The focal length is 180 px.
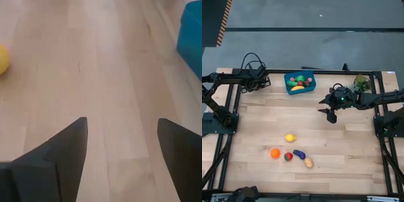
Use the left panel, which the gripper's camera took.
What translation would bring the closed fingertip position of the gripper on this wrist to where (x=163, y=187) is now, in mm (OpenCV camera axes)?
(52, 71, 77)

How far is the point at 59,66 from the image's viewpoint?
0.278 meters

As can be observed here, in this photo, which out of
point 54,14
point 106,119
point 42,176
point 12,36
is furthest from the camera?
point 54,14

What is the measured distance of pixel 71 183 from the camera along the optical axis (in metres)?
0.076

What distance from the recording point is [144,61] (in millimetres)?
280

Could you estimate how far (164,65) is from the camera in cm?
27.5

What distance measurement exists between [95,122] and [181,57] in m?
0.173

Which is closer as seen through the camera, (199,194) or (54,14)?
(199,194)

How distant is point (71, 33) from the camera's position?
0.319 metres

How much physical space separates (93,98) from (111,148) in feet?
0.235

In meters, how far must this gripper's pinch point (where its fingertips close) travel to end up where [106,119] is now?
0.120

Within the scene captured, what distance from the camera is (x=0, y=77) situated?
0.269 metres

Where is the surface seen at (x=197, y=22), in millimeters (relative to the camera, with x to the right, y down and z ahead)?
(121, -99, 224)

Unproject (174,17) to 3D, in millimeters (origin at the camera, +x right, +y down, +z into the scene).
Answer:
(139, -159, 340)

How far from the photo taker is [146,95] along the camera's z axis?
246mm

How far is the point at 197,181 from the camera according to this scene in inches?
2.74

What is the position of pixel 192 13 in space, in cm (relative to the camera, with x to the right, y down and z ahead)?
(13.2, -12.6, 25.8)

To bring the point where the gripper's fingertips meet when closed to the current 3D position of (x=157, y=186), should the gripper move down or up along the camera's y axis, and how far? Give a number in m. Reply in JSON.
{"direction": "down", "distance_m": 0.070}

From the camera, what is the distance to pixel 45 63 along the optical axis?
0.282 metres

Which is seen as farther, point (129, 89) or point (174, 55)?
point (174, 55)

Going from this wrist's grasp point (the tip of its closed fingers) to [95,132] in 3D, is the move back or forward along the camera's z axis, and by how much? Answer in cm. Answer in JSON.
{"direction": "forward", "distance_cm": 11.1}

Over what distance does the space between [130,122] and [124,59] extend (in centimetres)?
10.6

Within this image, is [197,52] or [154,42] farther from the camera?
[154,42]

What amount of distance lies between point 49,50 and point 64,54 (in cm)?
2.7

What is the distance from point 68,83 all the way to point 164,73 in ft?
0.458

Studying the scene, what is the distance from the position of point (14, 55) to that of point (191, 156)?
0.297 meters

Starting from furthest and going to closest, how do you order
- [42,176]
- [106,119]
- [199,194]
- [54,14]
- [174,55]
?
[54,14], [174,55], [106,119], [199,194], [42,176]
